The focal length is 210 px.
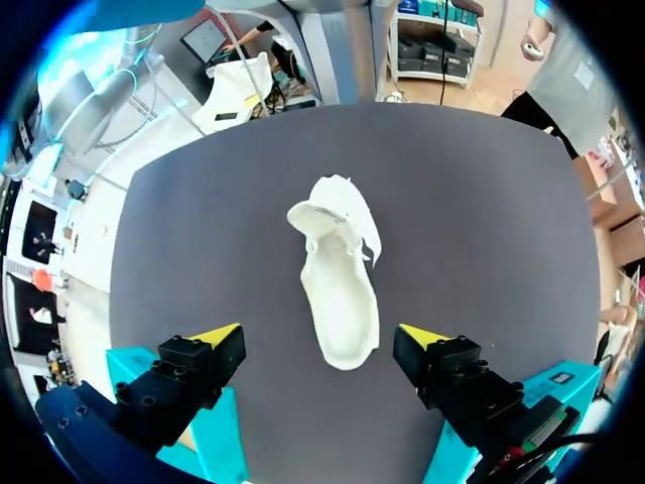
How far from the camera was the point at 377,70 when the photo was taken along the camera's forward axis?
58.7 centimetres

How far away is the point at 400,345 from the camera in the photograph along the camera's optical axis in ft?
0.30

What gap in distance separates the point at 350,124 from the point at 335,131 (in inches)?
1.56

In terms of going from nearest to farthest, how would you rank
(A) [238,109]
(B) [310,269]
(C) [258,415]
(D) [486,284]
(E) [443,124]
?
(B) [310,269], (D) [486,284], (C) [258,415], (E) [443,124], (A) [238,109]

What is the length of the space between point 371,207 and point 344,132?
0.621 ft

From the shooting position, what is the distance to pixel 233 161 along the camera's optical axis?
46.0cm

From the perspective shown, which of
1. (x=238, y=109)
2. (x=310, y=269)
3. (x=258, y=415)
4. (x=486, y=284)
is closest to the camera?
(x=310, y=269)

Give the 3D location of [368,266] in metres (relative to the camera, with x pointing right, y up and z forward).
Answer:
(0.078, -0.032, 0.340)

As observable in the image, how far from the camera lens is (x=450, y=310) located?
29.1 cm

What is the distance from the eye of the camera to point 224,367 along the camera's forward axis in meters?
0.08

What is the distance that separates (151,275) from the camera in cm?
44.6

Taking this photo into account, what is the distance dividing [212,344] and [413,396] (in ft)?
1.15

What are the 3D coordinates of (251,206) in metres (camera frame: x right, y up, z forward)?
(-0.141, 0.083, 0.415)

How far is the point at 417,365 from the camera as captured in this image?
7.5cm

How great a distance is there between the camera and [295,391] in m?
0.31

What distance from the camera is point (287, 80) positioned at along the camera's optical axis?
1.52 meters

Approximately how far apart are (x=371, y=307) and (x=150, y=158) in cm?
305.4

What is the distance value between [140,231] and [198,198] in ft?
0.93

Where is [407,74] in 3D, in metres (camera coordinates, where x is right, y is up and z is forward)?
(0.748, 1.483, 1.263)

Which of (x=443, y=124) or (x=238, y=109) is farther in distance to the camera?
(x=238, y=109)

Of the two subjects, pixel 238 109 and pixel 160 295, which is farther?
pixel 238 109

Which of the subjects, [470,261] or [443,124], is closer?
[470,261]

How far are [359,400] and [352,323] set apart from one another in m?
0.18
